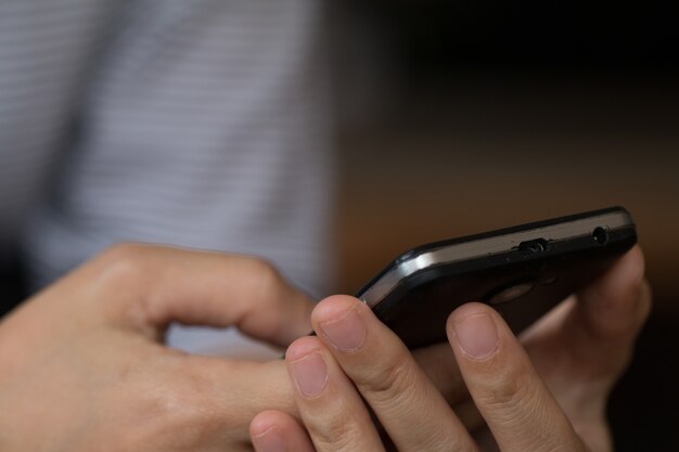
Input: how far away is the smartphone seen at (x=498, y=272) from the camera in this shot
A rough figure will do.
Output: 35 cm
